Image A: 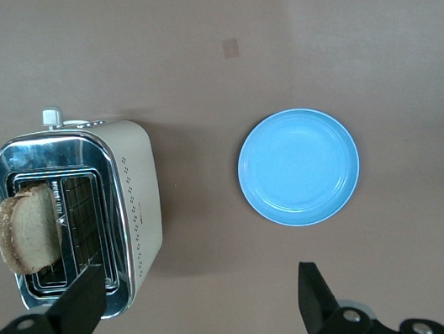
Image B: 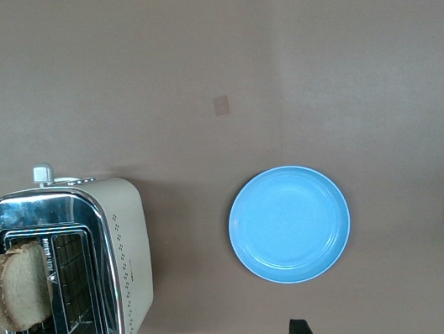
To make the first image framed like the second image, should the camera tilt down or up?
up
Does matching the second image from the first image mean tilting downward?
no
